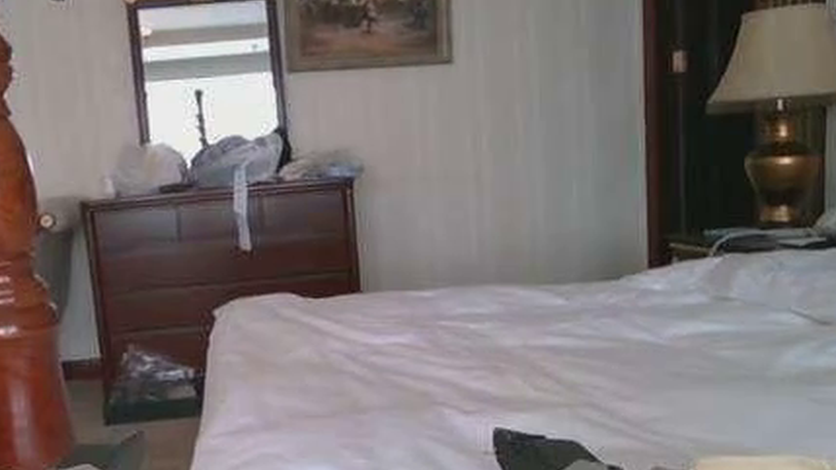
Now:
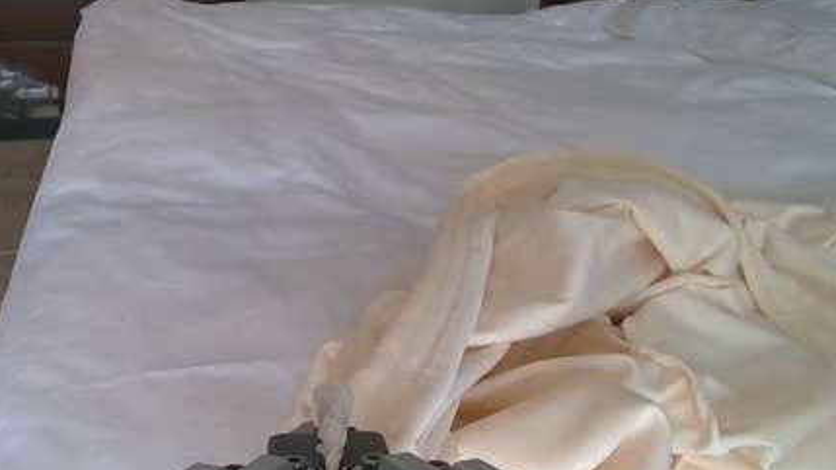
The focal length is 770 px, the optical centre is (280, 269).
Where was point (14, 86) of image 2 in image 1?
[154, 370]
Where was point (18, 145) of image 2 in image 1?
[158, 425]
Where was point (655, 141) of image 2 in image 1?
[750, 422]
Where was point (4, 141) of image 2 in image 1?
[146, 422]
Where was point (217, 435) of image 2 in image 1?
out of view
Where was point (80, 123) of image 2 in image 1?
[217, 436]
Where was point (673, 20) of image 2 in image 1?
[769, 280]
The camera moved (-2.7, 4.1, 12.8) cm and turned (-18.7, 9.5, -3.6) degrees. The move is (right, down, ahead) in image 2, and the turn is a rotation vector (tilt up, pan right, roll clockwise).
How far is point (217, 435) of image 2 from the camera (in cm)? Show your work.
Same point in image 1: out of view, so can't triangulate
Depth by eye ~ 36.1 cm
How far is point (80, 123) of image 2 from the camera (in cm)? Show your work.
Same point in image 1: (217, 436)
Lens distortion: small
With the camera's turn undone = (217, 436) rotated by (18.7, -9.5, 3.6) degrees = (84, 174)
Shift in y = 174 - 123 = 51 px
Pixels from centre = 174 - 269 = -95 px
Depth = (focal length * move down - pixels from centre * move ahead) / shift = (770 * 4.1 - (-95) * 12.8) / 51 = (3157 - (-1216)) / 51 = 4373 / 51 = 85.7 cm
